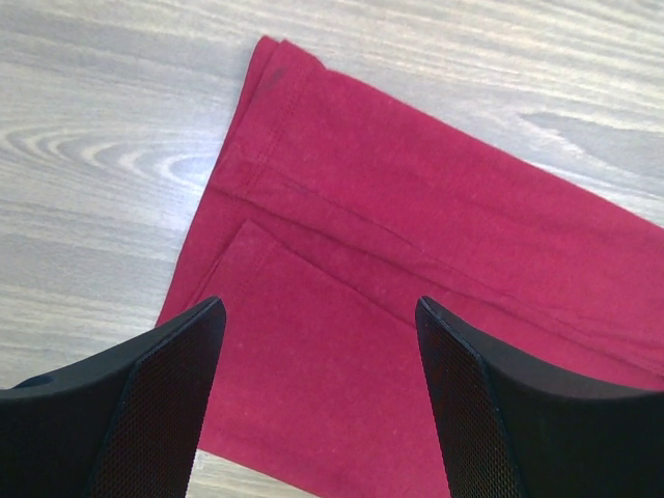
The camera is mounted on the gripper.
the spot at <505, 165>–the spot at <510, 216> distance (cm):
3.4
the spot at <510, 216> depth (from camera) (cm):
27.2
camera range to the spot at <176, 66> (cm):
24.5
